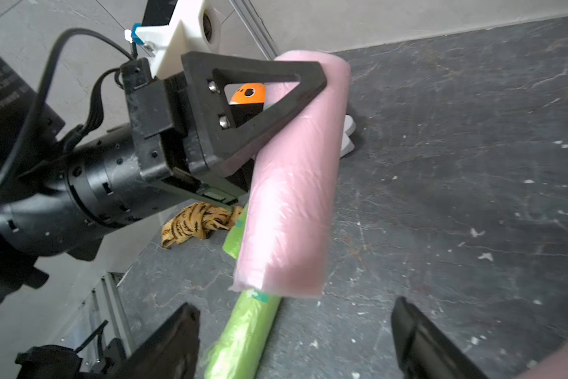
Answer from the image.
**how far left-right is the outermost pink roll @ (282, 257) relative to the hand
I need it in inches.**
Left by 0.4 in

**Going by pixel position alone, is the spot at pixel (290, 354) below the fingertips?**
Yes

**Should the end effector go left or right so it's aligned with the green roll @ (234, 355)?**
Left

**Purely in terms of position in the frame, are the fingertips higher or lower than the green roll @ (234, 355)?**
Higher

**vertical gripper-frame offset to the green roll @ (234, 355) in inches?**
Down by 8.5 in

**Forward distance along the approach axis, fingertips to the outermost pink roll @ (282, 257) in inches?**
1.2 in

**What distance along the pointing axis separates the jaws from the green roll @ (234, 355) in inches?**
4.2 in

